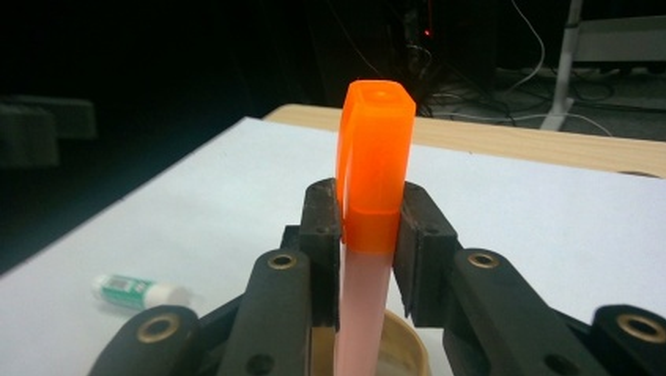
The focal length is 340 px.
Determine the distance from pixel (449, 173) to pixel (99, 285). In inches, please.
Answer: Somewhere around 14.0in.
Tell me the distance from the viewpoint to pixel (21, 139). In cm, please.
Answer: Close to 13.5cm.
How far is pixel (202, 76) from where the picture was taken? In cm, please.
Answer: It's 134.4cm away.
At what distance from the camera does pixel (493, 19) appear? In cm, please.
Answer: 131.4cm, roughly.
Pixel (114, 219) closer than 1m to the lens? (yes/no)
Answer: yes
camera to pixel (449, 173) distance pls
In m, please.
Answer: Pixel (449, 173) sits about 0.357m away.
